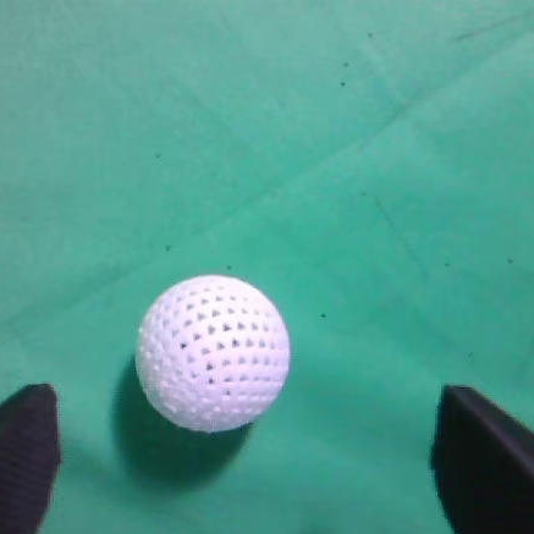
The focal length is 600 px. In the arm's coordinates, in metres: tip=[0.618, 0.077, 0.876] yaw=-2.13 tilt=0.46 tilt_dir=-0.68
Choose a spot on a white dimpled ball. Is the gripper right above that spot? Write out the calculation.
White dimpled ball: at (213, 351)
Going straight down, the gripper lands at: (244, 414)
Offset right in the image ≈ -0.007 m
Offset up in the image ≈ 0.015 m
Image right, in the arm's axes = (cos(yaw), sin(yaw)) = (cos(-2.13), sin(-2.13)) = (-0.531, -0.848)
Image up, in the arm's axes = (-sin(yaw), cos(yaw)) = (0.848, -0.531)
Move = offset right × image right + offset up × image up = -0.007 × (-0.531, -0.848) + 0.015 × (0.848, -0.531) = (0.016, -0.002) m
Goal = tip + move = (0.618, 0.077) + (0.016, -0.002) = (0.634, 0.075) m
Distance to move = √(0.016² + (-0.002)²) = 0.016 m
Lined up (within 0.02 m)? 0.016 < 0.02, so yes
